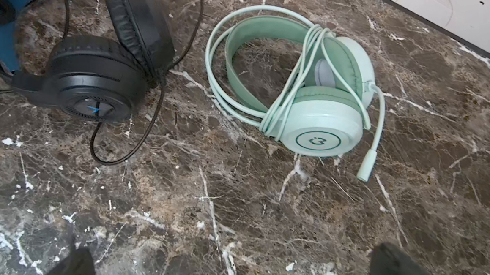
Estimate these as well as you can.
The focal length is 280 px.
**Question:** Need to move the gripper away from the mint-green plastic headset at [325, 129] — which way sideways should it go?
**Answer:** left

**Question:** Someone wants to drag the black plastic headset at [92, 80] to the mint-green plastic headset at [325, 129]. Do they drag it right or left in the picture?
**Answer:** right

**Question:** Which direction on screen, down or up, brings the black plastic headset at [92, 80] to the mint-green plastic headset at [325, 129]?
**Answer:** down

